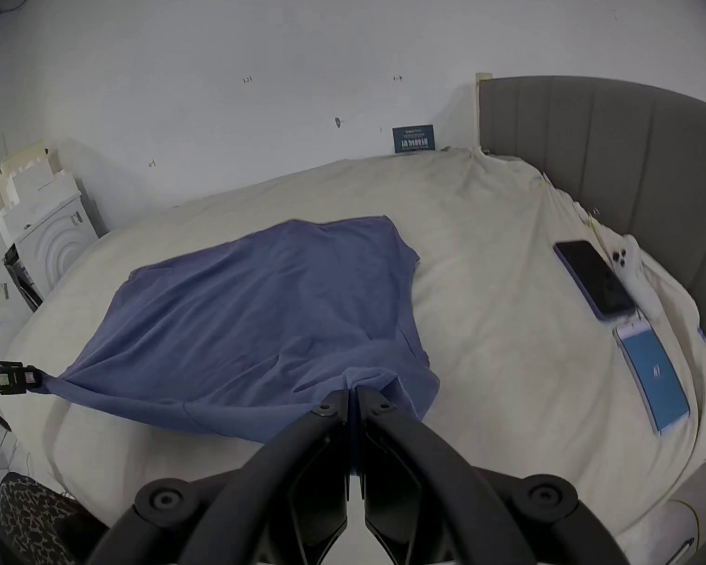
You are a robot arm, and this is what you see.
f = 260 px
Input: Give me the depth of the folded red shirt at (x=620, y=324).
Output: This image doesn't seem to have a folded red shirt in it.
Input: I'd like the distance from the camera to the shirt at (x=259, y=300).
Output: Approx. 0.351 m
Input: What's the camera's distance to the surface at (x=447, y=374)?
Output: Approx. 0.249 m
